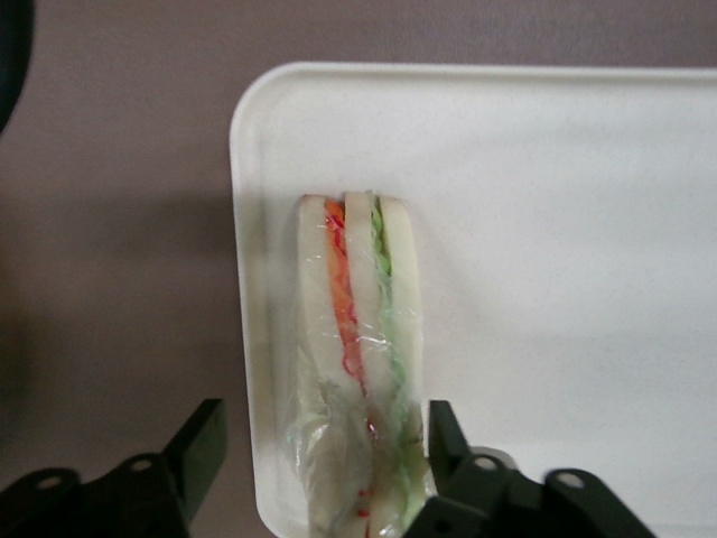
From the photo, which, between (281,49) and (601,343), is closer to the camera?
(281,49)

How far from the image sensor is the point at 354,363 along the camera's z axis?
158 mm

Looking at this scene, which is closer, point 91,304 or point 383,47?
point 383,47

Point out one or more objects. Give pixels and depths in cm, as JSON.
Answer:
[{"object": "tray", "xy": [560, 224], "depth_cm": 20.8}, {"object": "sandwich", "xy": [359, 371], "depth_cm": 15.7}]

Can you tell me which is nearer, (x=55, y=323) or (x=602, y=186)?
(x=602, y=186)

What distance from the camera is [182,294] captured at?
0.227 metres

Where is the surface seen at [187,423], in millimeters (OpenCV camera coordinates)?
(-53, 45, 132)

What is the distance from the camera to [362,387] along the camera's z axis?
15.5 centimetres

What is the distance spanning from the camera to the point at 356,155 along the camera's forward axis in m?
0.201

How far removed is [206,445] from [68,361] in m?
0.161

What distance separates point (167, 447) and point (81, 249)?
14.9 cm

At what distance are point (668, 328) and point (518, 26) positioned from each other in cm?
16.7

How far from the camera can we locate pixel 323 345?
0.527 feet

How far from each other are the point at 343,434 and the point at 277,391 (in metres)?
0.097

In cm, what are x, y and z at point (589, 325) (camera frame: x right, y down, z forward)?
(11.8, 2.6, 22.3)

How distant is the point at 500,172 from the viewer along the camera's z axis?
20.2 cm

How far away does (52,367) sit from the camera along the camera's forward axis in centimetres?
24.2

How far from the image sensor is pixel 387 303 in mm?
169
